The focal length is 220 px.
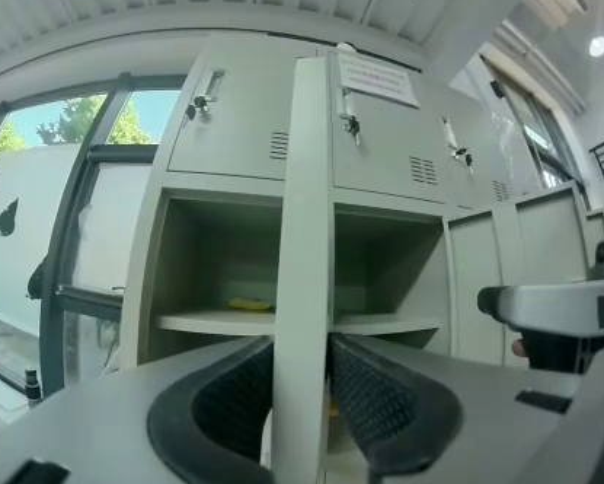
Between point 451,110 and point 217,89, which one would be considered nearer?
point 217,89

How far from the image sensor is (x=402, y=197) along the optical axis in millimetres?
401

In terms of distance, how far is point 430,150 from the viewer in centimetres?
44.8

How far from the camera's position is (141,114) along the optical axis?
45.61 inches

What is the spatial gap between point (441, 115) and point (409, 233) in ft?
1.128

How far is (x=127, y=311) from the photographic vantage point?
27.2 cm

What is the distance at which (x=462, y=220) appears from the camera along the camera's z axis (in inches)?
15.11

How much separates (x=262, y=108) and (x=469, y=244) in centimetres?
48.8

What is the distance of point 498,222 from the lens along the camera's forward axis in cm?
31.6

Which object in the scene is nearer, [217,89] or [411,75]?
[217,89]

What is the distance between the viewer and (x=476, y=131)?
0.514m

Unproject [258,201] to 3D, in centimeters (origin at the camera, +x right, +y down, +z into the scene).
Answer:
(-7.4, -6.8, 36.5)

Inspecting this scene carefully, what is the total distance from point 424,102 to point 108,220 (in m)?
1.480

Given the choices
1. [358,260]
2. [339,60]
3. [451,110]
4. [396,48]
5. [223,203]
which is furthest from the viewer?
[396,48]

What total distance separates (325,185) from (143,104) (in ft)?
5.958

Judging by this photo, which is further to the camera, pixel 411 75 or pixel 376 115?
pixel 411 75

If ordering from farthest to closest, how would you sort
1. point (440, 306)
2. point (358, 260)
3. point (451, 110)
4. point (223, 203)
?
point (358, 260), point (451, 110), point (440, 306), point (223, 203)

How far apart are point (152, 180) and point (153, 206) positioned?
0.050 meters

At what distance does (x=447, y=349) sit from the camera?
37.9cm

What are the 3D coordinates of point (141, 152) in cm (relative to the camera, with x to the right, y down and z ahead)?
(-90.1, -49.7, 101.5)

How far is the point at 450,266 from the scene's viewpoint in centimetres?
38.7

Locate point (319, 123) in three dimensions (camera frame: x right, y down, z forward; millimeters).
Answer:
(10, -65, 111)

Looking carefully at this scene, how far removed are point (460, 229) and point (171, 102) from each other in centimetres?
174.6
